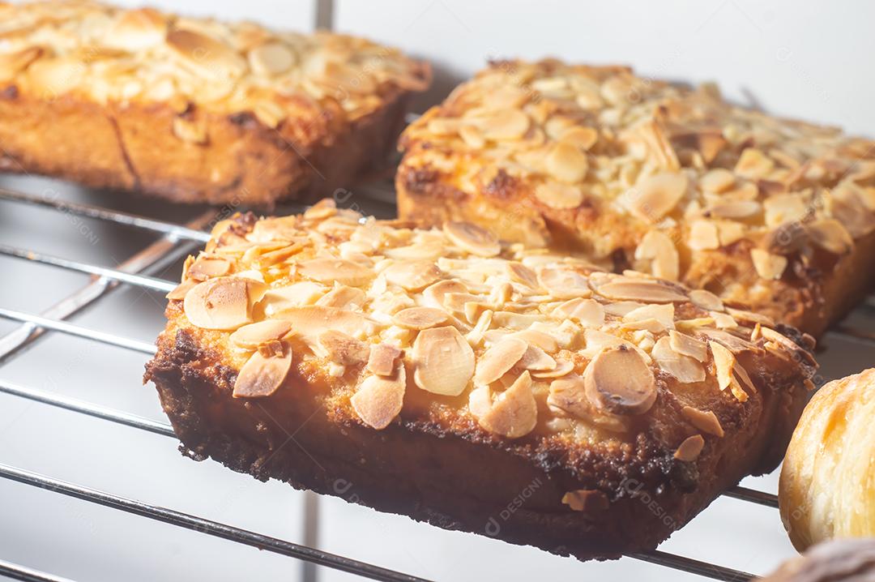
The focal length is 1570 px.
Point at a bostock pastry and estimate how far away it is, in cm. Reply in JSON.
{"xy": [471, 381], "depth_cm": 32.5}
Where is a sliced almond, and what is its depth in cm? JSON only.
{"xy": [640, 292], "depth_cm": 36.3}
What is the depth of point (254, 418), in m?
0.33
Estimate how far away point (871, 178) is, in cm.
42.2
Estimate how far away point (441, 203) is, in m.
0.42
